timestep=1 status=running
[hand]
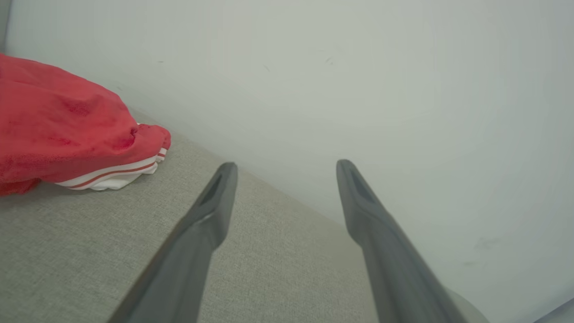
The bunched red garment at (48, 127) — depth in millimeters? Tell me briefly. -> Approximately 212 millimeters.
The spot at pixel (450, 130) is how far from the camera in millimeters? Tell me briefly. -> 595 millimeters or so.
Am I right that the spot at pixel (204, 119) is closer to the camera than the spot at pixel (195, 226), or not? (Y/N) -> N
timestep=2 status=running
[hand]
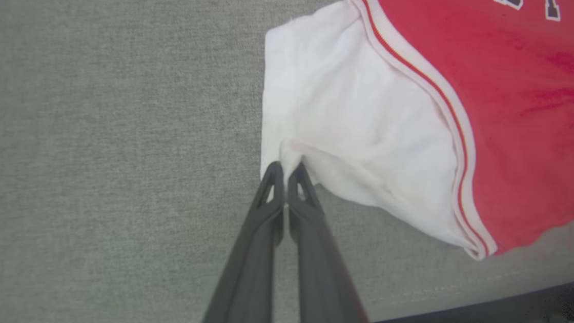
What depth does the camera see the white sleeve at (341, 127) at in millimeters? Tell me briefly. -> 135 millimeters from the camera.
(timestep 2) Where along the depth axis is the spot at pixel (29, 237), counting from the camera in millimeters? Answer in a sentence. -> The camera is 124 millimeters from the spot at pixel (29, 237).
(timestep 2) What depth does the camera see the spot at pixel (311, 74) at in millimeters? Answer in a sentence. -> It's roughly 136 millimeters from the lens.
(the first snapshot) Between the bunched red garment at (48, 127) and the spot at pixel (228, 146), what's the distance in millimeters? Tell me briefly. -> Just about 421 millimeters.
